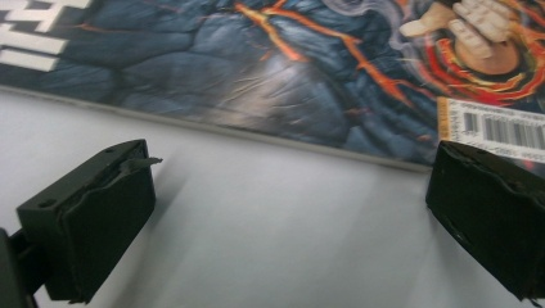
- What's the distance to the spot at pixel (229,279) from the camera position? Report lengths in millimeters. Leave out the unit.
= 86
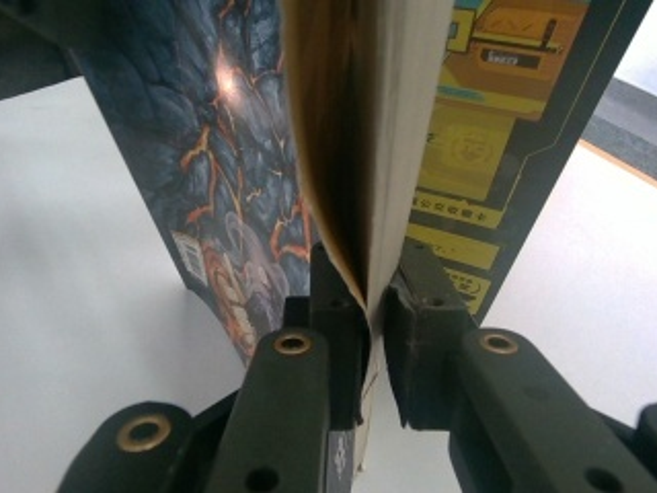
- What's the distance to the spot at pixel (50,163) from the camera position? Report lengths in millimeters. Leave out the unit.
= 386
